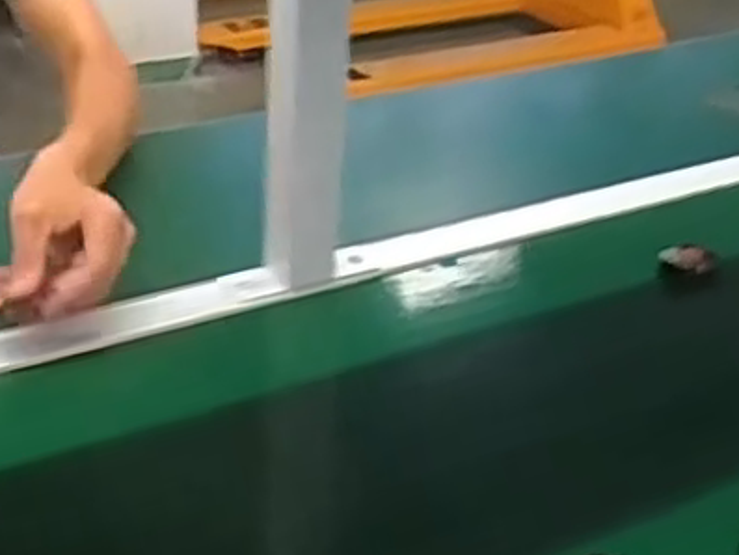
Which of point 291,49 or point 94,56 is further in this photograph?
point 94,56

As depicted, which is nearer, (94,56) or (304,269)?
(304,269)

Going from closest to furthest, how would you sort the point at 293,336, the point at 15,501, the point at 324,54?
the point at 324,54, the point at 293,336, the point at 15,501

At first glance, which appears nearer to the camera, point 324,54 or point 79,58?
point 324,54

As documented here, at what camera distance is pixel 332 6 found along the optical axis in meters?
0.741

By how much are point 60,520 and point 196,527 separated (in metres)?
0.113

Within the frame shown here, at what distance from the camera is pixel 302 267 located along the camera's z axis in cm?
82.3

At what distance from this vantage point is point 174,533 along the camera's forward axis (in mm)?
970

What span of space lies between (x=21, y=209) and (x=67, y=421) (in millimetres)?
183

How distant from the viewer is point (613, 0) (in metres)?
2.726

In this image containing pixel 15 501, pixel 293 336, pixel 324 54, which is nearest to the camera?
pixel 324 54

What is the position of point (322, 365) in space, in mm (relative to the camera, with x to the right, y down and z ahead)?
(-34, 65, 876)

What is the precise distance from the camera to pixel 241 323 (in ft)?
2.773

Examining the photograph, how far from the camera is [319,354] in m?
0.870

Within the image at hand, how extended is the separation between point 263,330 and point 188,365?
0.062 m

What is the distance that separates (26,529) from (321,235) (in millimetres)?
371

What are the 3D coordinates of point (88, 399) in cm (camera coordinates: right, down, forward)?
(-20.7, 9.0, 86.6)

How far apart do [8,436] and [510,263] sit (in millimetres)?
393

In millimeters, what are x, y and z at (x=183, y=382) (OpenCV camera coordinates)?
(-137, 77, 866)

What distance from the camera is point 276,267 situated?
2.743 ft

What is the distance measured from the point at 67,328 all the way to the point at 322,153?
0.676 ft

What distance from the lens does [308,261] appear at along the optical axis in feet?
2.698

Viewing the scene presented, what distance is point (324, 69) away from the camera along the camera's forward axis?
2.479 ft
